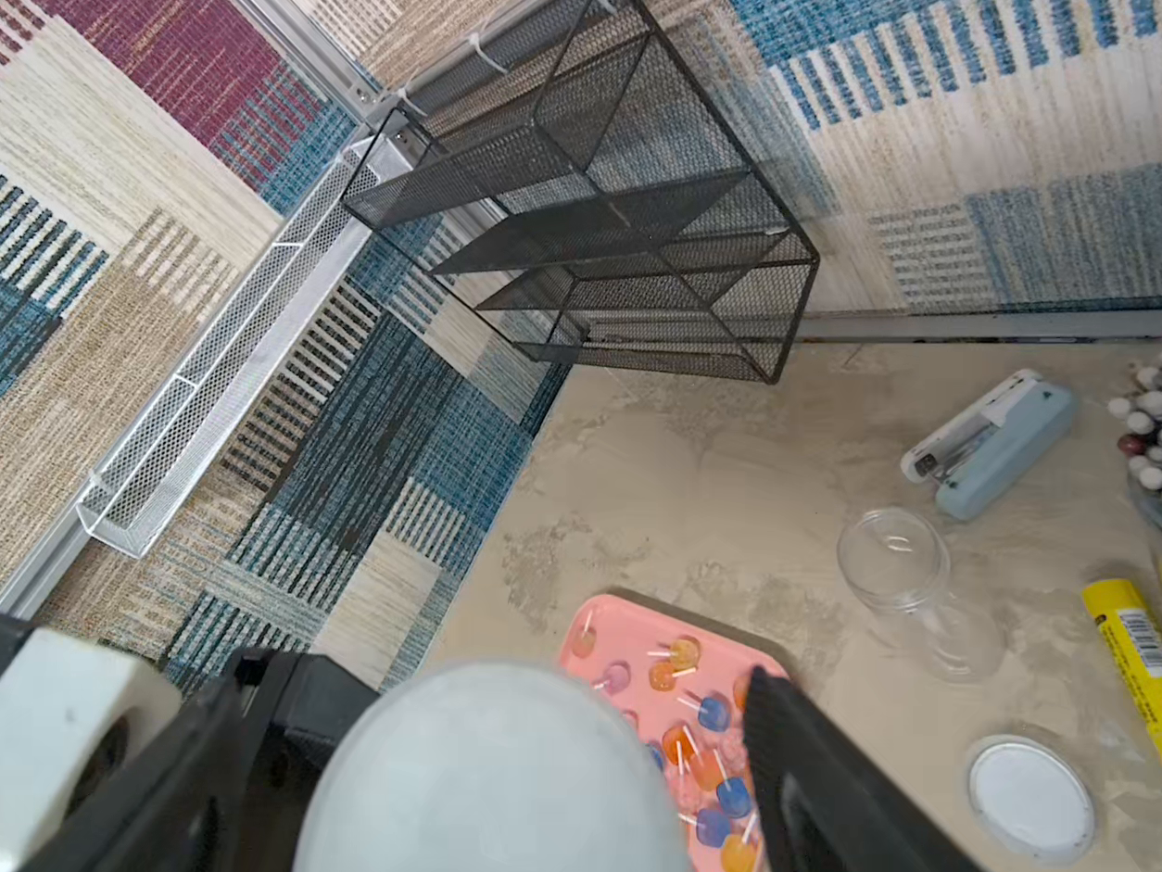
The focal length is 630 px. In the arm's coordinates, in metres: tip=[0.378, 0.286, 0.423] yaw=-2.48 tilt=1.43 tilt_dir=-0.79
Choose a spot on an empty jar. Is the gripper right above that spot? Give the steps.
Empty jar: at (915, 587)
Going straight down, the gripper lands at: (500, 723)
Error right in the image ≈ 0.042 m
Error up in the image ≈ 0.157 m
Image right, in the arm's axes = (cos(yaw), sin(yaw)) = (cos(-2.48), sin(-2.48)) = (-0.789, -0.614)
Image up, in the arm's axes = (-sin(yaw), cos(yaw)) = (0.614, -0.789)
Move = error right × image right + error up × image up = 0.042 × (-0.789, -0.614) + 0.157 × (0.614, -0.789) = (0.063, -0.150) m
Target = tip + move = (0.378, 0.286) + (0.063, -0.150) = (0.441, 0.136) m
Distance to move = √(0.063² + (-0.150)²) = 0.163 m
Lined up (within 0.02 m)? 0.163 ≥ 0.02, so no
